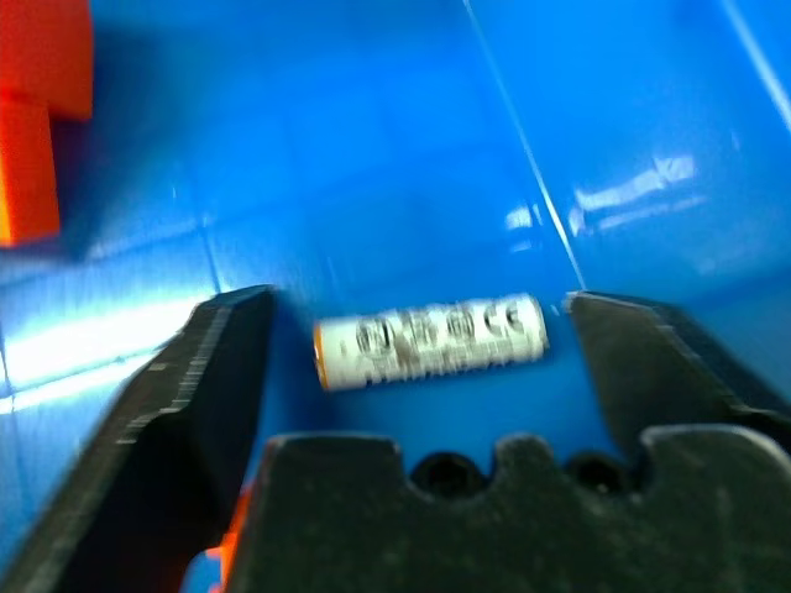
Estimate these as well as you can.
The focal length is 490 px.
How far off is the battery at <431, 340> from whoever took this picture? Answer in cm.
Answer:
9.9
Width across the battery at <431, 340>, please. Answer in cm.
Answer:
1.4
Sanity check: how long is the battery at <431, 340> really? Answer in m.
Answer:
0.047
